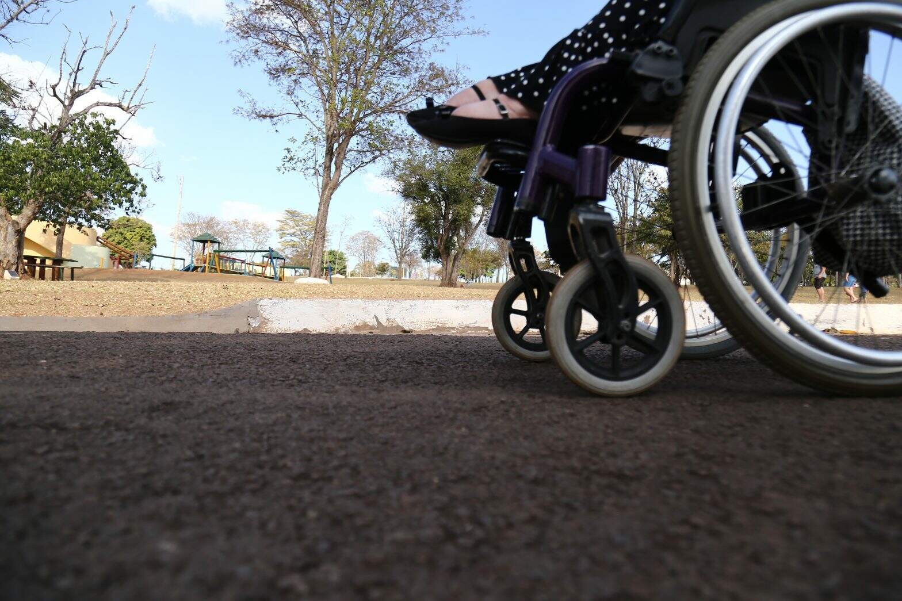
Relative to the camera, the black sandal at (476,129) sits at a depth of 106.1 cm.
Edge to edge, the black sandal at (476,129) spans 8.0 cm.
